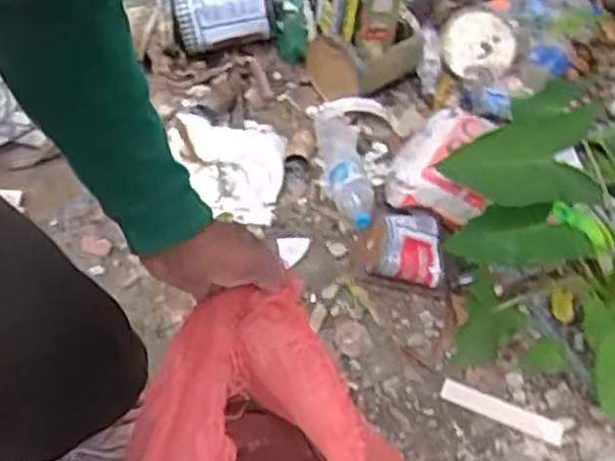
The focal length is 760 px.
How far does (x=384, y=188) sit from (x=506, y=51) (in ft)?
1.58

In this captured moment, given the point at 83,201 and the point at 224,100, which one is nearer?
the point at 83,201

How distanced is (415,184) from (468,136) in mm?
134

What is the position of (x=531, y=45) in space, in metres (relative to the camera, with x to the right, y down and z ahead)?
(0.498, -0.410, 1.692)

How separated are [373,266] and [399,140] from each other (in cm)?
33.0

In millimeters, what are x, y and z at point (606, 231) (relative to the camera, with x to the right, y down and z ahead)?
(518, 2, 1318)

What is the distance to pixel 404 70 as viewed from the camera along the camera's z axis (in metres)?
1.70

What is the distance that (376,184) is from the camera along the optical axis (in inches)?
59.77

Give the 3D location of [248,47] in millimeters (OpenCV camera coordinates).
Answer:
(-131, -407, 1693)

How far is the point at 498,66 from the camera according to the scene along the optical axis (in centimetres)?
171.9

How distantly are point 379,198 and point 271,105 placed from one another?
360 millimetres

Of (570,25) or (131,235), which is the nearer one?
(131,235)

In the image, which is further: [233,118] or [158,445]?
[233,118]

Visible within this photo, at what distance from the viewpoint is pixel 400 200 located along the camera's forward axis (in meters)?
1.47

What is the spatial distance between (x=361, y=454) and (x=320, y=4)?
4.103ft

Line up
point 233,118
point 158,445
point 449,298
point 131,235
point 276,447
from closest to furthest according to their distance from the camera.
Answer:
1. point 131,235
2. point 158,445
3. point 276,447
4. point 449,298
5. point 233,118

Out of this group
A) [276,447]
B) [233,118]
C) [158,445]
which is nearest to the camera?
[158,445]

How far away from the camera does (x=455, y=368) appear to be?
132.6cm

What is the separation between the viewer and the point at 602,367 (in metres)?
1.25

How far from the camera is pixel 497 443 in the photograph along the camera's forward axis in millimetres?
1274

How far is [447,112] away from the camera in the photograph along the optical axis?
1.54 metres

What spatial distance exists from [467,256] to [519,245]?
95 millimetres

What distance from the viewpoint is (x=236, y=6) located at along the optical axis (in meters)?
1.61
